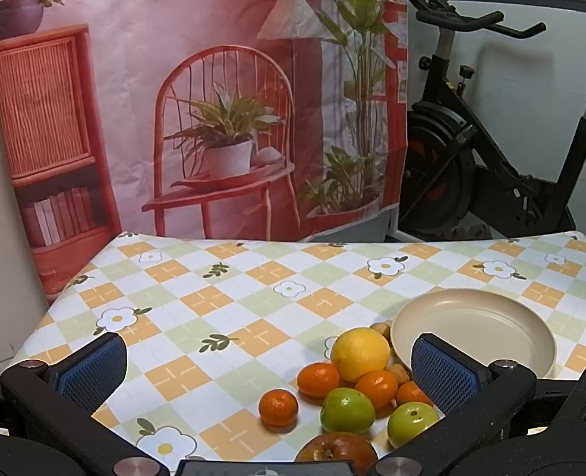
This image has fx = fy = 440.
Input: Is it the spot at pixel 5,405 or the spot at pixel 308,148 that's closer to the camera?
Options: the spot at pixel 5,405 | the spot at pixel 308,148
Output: the spot at pixel 5,405
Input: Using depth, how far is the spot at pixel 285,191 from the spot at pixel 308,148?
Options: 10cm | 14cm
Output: 14cm
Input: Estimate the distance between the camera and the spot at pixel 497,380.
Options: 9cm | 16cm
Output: 9cm
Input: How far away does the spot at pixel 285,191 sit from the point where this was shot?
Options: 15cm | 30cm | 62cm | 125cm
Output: 125cm
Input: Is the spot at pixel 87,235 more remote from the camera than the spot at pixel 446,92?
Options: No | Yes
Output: No
